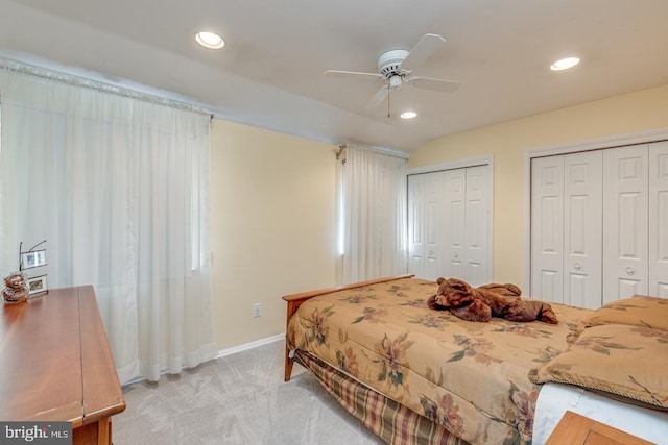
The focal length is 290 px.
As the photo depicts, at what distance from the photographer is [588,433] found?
814 mm

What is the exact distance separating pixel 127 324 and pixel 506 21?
326cm

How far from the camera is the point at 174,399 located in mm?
2125

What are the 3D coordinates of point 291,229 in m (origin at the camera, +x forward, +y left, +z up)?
(3.40, 0.49, -0.09)

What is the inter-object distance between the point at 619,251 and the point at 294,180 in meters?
3.23

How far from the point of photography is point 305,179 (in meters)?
3.51

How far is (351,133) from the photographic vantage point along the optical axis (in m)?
3.57

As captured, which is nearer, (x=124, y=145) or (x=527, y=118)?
(x=124, y=145)

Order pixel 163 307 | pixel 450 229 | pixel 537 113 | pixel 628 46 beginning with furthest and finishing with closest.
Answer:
pixel 450 229
pixel 537 113
pixel 163 307
pixel 628 46

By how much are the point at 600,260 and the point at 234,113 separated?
3.71 metres

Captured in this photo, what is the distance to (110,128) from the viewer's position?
87.1 inches

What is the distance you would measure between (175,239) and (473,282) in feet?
10.9

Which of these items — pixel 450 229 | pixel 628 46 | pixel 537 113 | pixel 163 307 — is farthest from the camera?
pixel 450 229

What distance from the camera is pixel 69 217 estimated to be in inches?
81.7

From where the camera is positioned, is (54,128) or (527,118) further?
(527,118)

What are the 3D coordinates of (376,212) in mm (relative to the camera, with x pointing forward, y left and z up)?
(4023, -583, 144)

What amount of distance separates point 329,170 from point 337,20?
2.14 meters

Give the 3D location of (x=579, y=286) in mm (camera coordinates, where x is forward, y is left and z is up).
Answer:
(2840, -2393, -620)

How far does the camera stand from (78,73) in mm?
2068

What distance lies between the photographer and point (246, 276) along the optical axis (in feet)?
10.0

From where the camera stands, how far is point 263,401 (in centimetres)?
210

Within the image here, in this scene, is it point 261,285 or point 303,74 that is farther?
point 261,285

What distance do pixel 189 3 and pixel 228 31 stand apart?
0.26 metres
